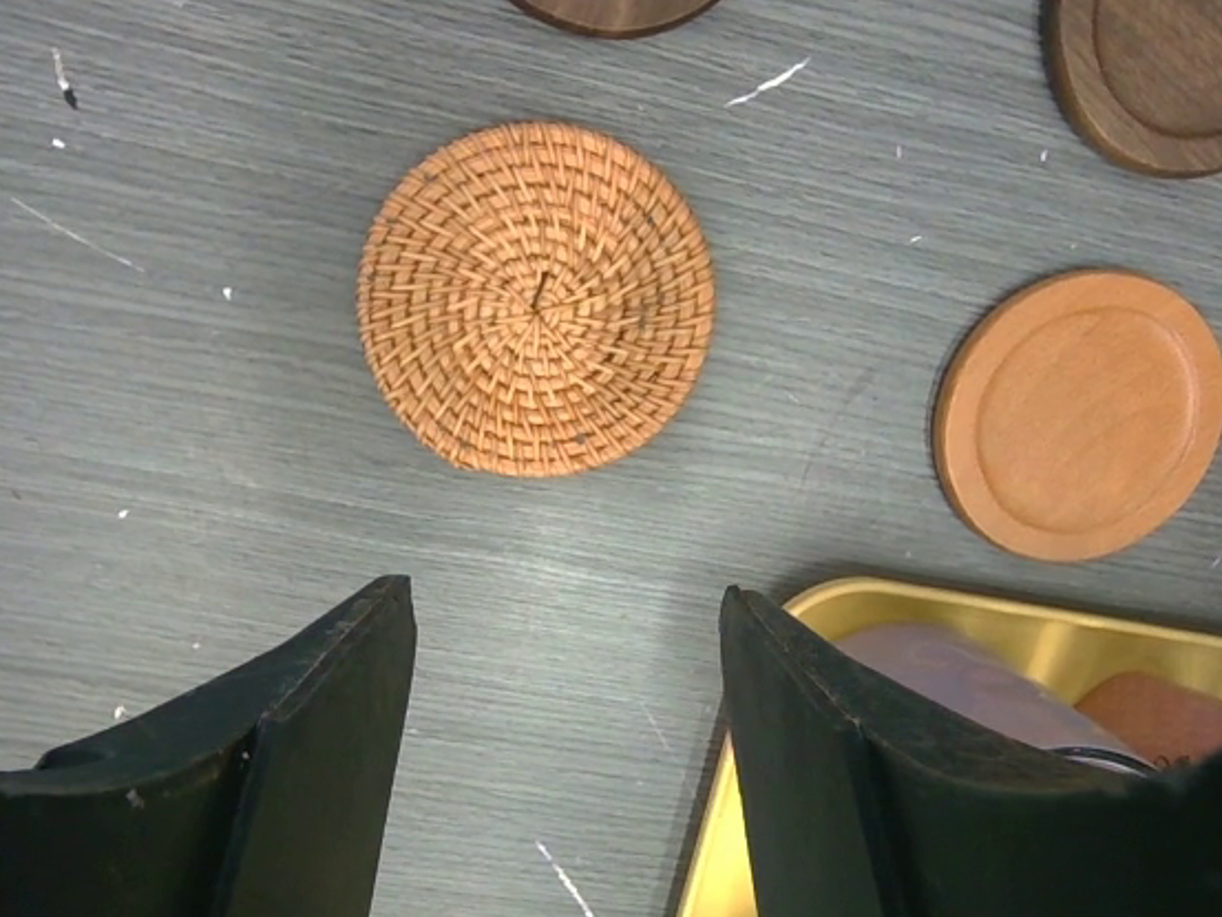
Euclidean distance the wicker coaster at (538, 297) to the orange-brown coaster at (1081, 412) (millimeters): 167
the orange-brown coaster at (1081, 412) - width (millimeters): 90
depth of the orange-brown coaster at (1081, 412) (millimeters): 260
